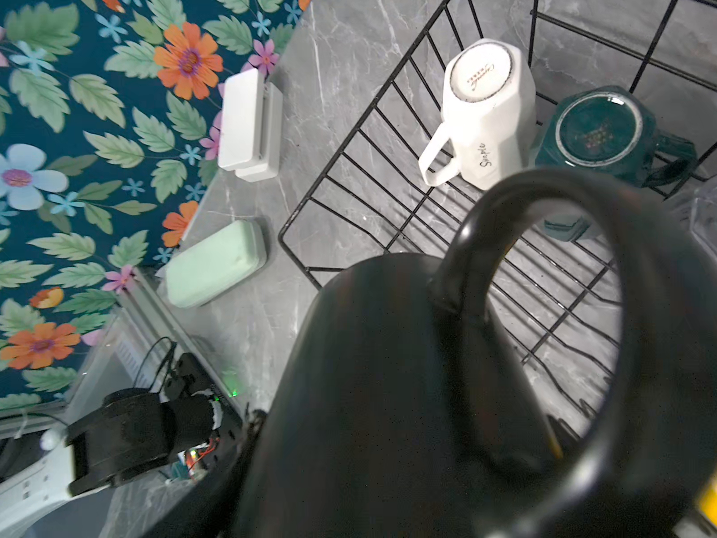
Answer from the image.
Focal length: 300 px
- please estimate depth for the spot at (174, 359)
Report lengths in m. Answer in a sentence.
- The depth at the spot at (174, 359) is 0.545m.
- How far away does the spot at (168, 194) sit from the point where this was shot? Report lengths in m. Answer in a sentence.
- The camera's distance to the spot at (168, 194) comes out to 0.607m.
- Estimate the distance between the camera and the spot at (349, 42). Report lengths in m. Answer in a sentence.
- The spot at (349, 42) has a depth from the camera of 0.459m.
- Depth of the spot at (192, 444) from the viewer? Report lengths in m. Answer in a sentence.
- From the lens, the spot at (192, 444) is about 0.436m away.
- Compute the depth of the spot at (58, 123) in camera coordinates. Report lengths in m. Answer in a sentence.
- The spot at (58, 123) sits 0.471m from the camera.
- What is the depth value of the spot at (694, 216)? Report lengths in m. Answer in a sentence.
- Looking through the camera, the spot at (694, 216) is about 0.154m away.
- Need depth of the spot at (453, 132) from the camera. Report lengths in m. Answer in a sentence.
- The spot at (453, 132) lies at roughly 0.238m from the camera.
